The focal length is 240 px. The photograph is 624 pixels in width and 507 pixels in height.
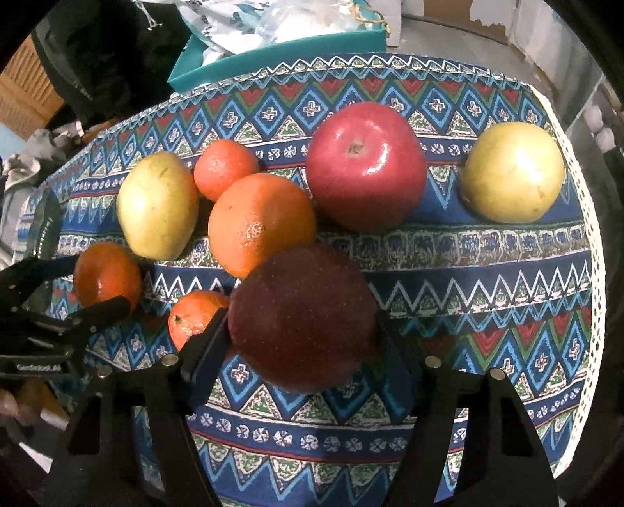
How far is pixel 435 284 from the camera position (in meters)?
0.133

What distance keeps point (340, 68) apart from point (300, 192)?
0.471 feet

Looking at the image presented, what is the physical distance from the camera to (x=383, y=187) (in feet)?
0.351

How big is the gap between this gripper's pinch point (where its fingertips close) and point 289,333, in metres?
0.048

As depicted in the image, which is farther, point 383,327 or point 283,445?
point 283,445

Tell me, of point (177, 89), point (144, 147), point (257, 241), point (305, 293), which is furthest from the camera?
point (177, 89)

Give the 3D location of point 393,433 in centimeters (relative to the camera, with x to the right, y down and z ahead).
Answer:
(5.7, 11.3, 11.0)

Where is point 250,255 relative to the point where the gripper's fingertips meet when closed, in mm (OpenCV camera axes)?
(-26, -35, -13)

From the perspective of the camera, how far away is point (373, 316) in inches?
3.74

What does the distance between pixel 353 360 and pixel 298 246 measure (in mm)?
53

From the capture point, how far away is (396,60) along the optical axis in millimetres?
157

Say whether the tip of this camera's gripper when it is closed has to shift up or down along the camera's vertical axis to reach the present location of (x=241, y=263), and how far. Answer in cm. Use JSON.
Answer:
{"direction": "up", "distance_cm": 3.1}

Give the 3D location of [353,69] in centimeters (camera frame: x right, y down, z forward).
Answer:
(4.6, -16.3, 16.6)

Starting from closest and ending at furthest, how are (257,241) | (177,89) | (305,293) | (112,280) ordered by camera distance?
(305,293), (257,241), (112,280), (177,89)

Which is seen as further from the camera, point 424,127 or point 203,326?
point 424,127

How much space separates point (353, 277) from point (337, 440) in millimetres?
110

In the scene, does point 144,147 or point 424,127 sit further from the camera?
point 144,147

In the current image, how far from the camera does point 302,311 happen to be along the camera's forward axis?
83 millimetres

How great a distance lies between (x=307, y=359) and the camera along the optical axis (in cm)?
8.3

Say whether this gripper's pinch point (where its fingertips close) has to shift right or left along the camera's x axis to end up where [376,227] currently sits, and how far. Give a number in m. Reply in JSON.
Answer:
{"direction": "right", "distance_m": 0.040}

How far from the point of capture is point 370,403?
12.2 centimetres

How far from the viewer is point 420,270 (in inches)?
5.45

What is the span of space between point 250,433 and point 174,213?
15.5 centimetres

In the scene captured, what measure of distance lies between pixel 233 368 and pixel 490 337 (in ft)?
0.569

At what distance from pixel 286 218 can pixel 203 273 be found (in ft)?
0.306

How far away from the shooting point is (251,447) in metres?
0.119

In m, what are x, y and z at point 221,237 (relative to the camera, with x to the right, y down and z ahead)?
(-0.042, -0.008, 0.122)
